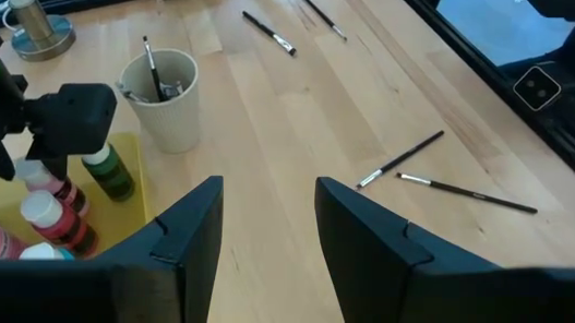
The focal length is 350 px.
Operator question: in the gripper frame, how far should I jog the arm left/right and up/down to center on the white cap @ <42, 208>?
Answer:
left by 17.5 cm / down by 10.9 cm
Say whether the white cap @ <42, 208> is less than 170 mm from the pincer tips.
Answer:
nope
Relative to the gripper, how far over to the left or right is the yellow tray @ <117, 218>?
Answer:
left by 14.3 cm
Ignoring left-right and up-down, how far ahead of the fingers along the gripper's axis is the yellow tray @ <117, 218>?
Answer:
23.8 cm
